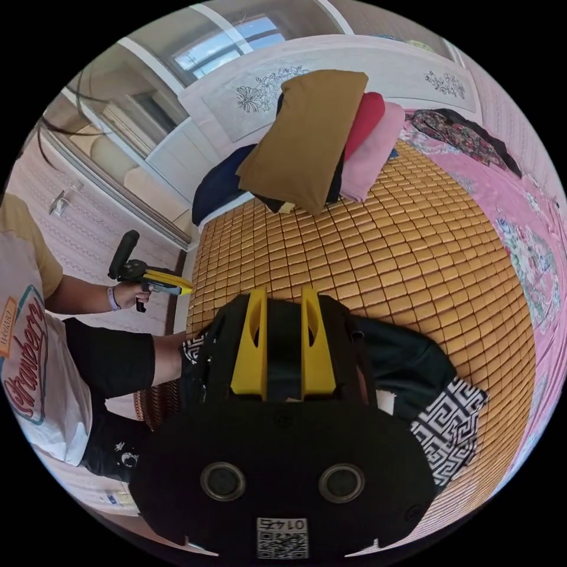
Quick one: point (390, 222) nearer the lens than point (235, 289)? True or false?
True
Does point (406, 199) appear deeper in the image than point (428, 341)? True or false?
True
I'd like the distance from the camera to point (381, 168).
Roughly 26.8 cm
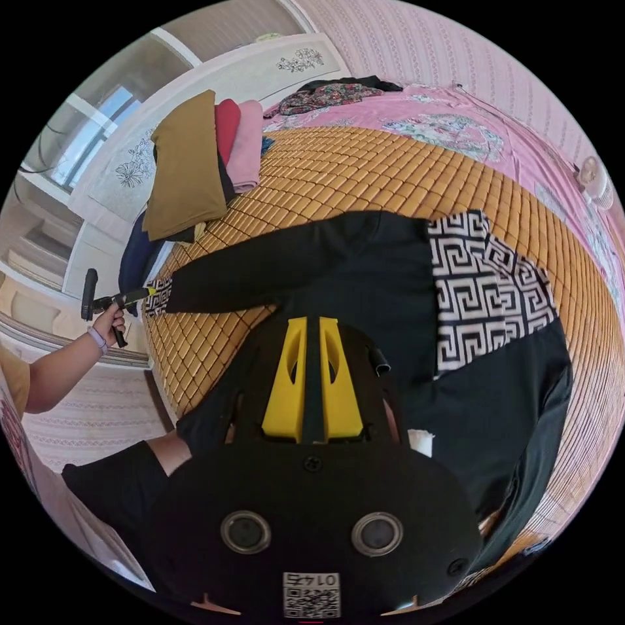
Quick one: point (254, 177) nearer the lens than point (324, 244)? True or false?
False
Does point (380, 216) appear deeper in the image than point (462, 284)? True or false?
True
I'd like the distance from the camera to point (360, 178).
Roughly 27.3 cm
